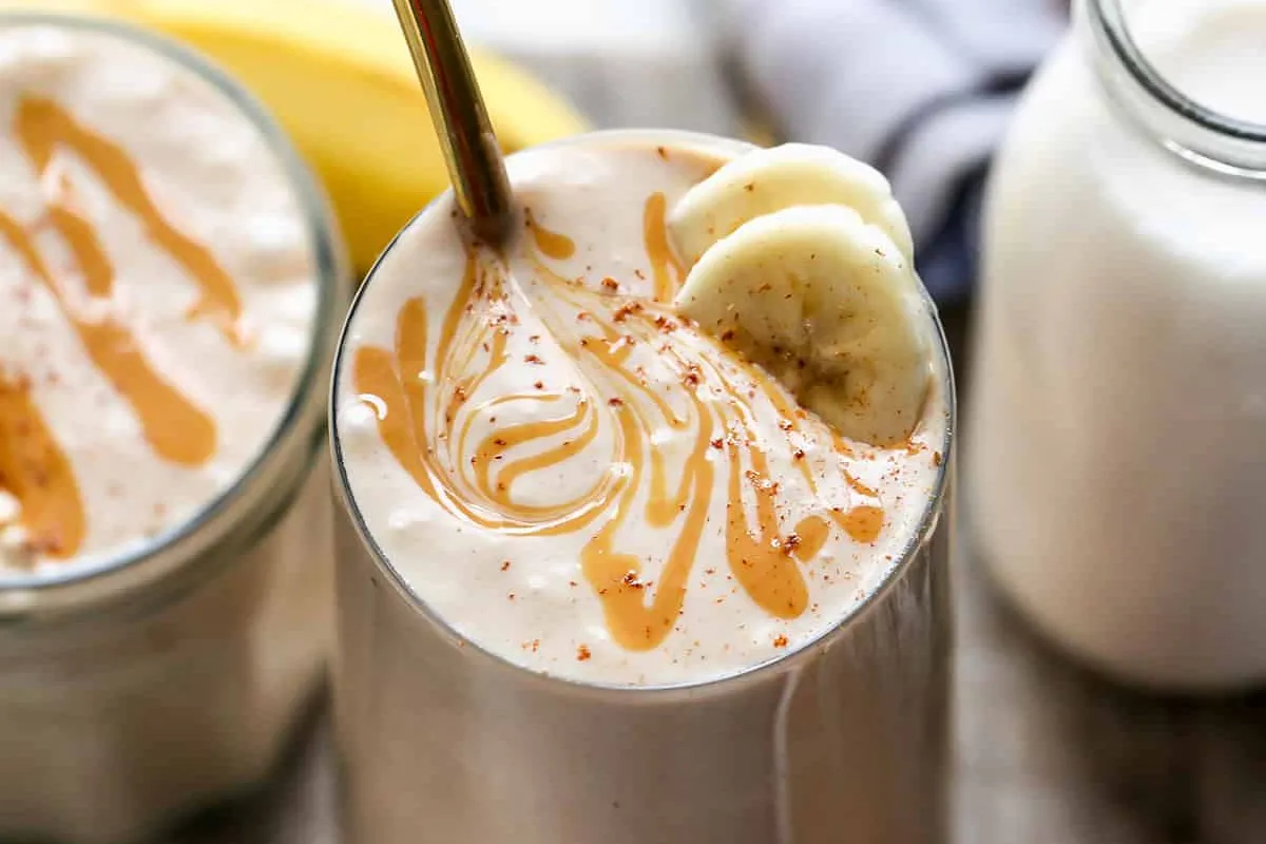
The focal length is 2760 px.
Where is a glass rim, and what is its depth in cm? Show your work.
Location: (683, 686)
Opposite edges: (328, 423), (936, 529)
Span in pixels = sqrt((936 - 328)^2 + (529 - 423)^2) = 617 px
Actual span ≈ 7.7 cm
Distance = focal length * actual span / span in pixels = 2760 * 7.7 / 617 = 34.4 cm
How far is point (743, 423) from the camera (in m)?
0.356
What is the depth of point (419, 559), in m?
0.345
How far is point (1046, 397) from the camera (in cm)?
46.0
